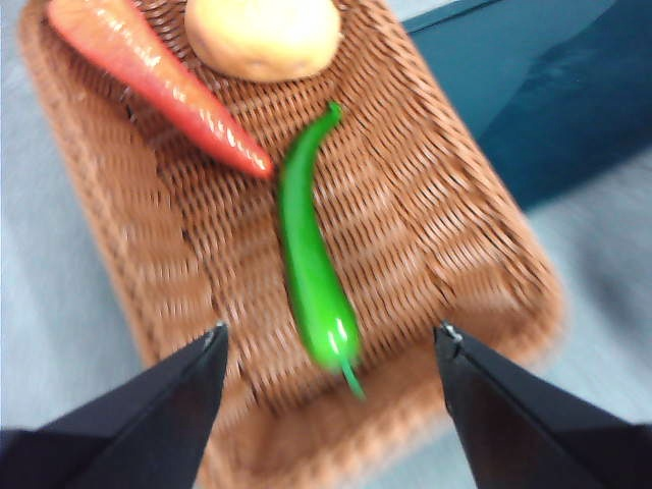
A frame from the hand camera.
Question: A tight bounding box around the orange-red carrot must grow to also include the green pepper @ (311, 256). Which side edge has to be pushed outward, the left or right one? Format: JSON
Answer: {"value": "right"}

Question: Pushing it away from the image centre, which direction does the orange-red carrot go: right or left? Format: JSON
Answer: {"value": "left"}

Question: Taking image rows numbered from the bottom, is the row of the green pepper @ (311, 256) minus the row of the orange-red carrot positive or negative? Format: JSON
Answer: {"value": "negative"}

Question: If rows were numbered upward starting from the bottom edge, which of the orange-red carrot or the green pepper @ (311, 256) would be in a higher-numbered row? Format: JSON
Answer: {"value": "the orange-red carrot"}

